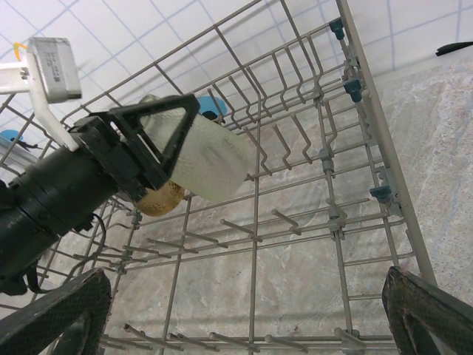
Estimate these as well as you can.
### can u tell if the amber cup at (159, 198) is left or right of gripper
Should be left.

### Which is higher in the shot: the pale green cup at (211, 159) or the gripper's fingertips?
The pale green cup at (211, 159) is higher in the shot.

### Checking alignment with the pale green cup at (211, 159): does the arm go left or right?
Left, no doubt.

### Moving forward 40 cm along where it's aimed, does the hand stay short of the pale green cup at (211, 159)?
No

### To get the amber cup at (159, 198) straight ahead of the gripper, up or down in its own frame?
In the tool frame, the vertical direction toward the amber cup at (159, 198) is down.

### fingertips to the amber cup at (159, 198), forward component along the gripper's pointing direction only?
0.240 m ahead.

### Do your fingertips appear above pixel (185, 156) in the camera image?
No.

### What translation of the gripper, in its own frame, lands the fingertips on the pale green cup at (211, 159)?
Move the gripper 0.032 m to the left, 0.038 m down and 0.199 m forward.

